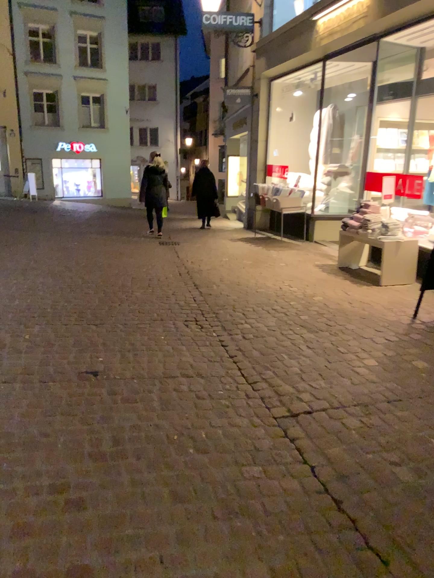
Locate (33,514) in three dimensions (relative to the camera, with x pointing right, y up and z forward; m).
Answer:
(-0.67, -0.85, 1.76)

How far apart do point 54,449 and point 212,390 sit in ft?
3.29

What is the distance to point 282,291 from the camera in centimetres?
494

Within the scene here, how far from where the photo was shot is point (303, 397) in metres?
2.81

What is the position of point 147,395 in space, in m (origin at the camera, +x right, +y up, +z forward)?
(-0.40, -0.65, 2.76)

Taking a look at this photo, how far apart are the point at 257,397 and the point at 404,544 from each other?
1.19 meters

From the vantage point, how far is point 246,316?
14.0 feet

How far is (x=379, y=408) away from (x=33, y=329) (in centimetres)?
251

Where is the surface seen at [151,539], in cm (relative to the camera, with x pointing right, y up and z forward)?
(-23, -91, 170)

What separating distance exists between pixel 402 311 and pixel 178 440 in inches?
108

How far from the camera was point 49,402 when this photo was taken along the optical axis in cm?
260

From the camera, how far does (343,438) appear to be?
2402 millimetres

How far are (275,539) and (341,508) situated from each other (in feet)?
1.12

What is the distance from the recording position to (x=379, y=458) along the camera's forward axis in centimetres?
224

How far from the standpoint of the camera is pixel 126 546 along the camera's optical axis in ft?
5.43

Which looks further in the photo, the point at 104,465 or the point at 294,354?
the point at 294,354

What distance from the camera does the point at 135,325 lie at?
12.9 ft

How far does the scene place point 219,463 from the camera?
2166 millimetres

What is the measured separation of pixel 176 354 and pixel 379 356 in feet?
4.70
